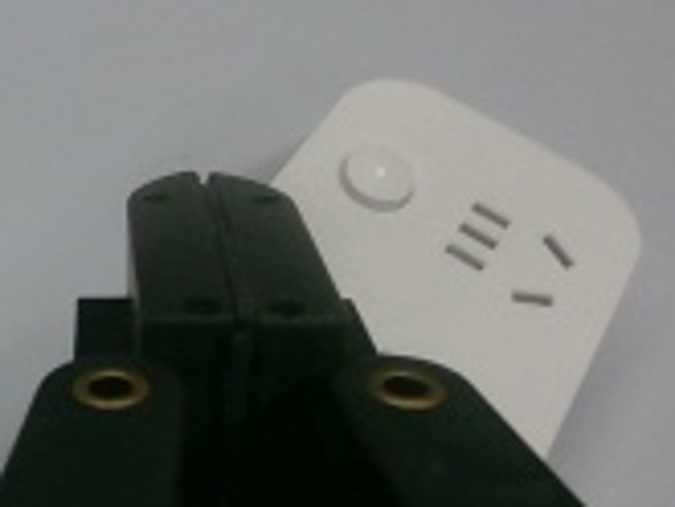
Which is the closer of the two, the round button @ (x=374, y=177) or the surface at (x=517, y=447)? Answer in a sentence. Of the round button @ (x=374, y=177) and the surface at (x=517, y=447), the one in front from the camera's view is the surface at (x=517, y=447).
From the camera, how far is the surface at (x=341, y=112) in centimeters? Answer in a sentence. The surface at (x=341, y=112) appears at a camera distance of 19.6 centimetres.
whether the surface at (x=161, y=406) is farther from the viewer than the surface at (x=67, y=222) No
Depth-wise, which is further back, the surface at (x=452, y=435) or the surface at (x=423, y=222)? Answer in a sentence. Of the surface at (x=452, y=435) and the surface at (x=423, y=222), the more remote from the camera is the surface at (x=423, y=222).
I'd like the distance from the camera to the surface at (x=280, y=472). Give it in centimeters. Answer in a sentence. From the lens, the surface at (x=280, y=472) is about 8.8 centimetres away.
